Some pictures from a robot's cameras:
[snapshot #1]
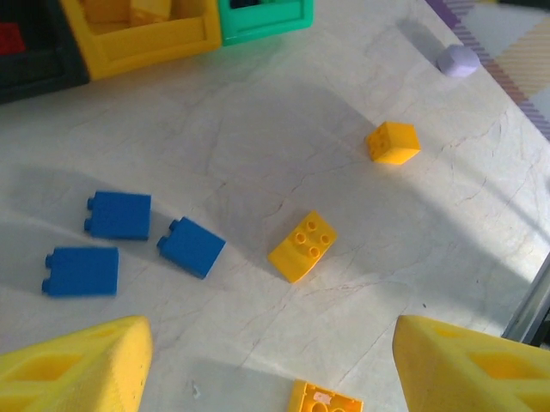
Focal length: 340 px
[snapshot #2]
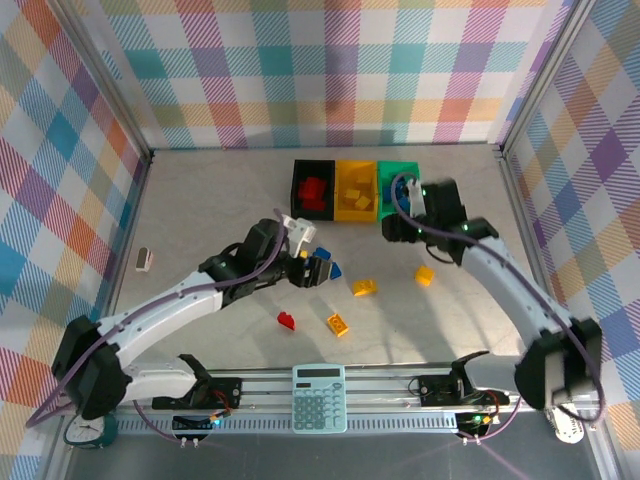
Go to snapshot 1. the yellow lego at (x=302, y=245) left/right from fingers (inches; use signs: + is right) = 1.0
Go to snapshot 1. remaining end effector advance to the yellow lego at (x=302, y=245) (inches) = 6.5
